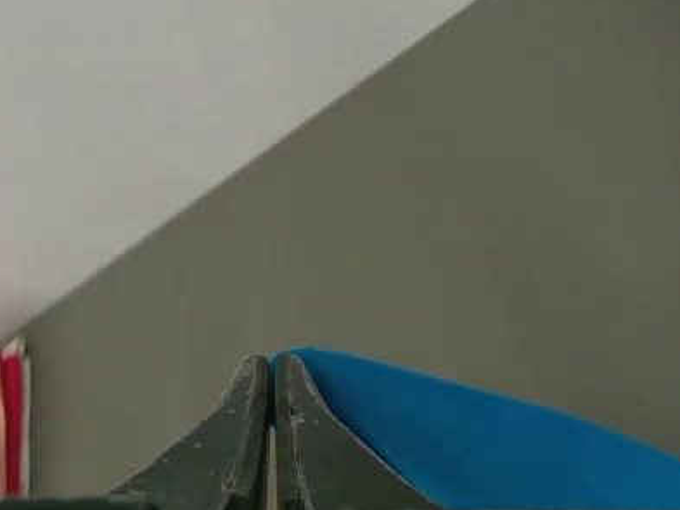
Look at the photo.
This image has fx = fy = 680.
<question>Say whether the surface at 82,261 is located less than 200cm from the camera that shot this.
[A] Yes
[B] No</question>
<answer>A</answer>
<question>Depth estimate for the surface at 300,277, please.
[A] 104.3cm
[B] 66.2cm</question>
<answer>B</answer>
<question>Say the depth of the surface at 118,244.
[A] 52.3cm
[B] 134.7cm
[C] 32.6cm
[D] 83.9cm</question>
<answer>D</answer>
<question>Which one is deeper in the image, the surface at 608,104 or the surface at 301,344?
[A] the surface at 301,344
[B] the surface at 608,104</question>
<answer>A</answer>
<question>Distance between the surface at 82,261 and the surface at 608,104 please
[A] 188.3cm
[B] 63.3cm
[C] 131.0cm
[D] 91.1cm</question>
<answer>B</answer>
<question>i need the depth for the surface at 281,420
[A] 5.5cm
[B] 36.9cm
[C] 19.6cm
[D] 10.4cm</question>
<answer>D</answer>
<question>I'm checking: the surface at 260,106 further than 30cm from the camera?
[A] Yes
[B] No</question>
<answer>A</answer>
